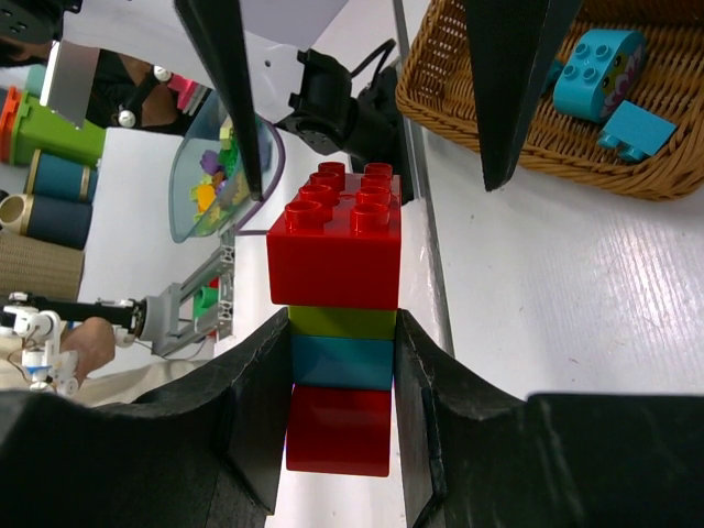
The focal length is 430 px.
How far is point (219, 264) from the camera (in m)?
0.859
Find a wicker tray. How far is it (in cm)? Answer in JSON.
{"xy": [433, 92], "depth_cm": 45.7}
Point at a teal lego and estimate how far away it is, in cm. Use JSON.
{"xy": [605, 65], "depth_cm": 29.1}
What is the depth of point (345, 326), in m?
0.120
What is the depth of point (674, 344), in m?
0.270
